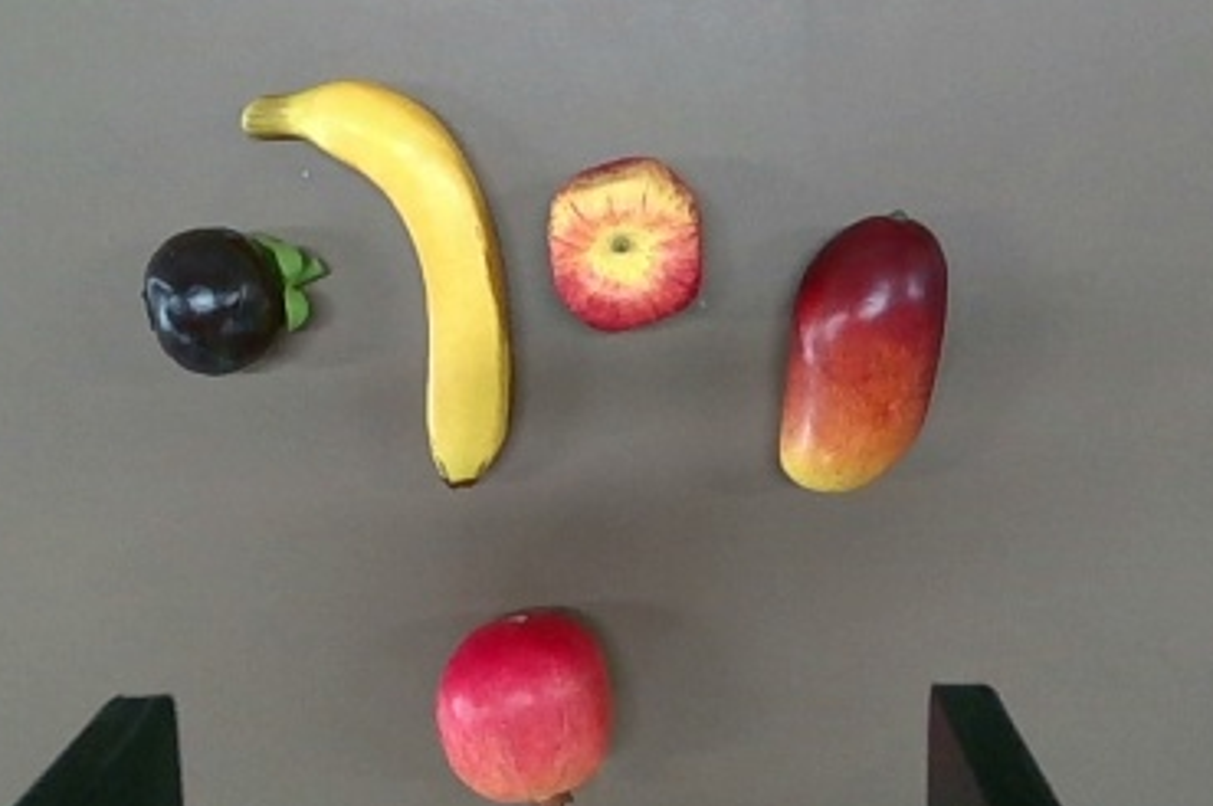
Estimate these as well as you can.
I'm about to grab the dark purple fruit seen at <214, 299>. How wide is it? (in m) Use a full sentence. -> Measured across, the dark purple fruit seen at <214, 299> comes to 0.055 m.
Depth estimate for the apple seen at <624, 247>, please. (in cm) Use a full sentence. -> The apple seen at <624, 247> has a depth from the camera of 50.6 cm.
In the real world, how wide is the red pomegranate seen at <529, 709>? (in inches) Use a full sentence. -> The red pomegranate seen at <529, 709> is roughly 3.0 in across.
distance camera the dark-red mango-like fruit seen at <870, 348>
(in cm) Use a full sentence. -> The distance from the camera to the dark-red mango-like fruit seen at <870, 348> is 51.6 cm.
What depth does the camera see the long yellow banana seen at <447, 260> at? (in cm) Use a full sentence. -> The range from the camera to the long yellow banana seen at <447, 260> is 53.2 cm.
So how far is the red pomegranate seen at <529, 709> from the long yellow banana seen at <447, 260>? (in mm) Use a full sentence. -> The segment joining the red pomegranate seen at <529, 709> and the long yellow banana seen at <447, 260> has a length of 191 mm.
